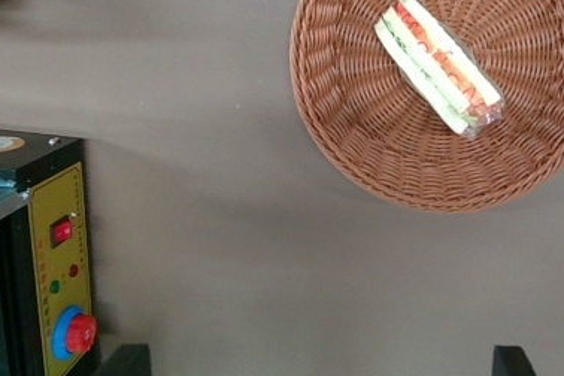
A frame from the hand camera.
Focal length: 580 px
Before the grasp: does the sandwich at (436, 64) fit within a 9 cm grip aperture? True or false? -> True
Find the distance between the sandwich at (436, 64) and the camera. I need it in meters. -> 0.491 m
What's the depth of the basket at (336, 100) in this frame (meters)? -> 0.579 m
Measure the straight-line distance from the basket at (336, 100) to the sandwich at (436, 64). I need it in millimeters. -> 127 mm
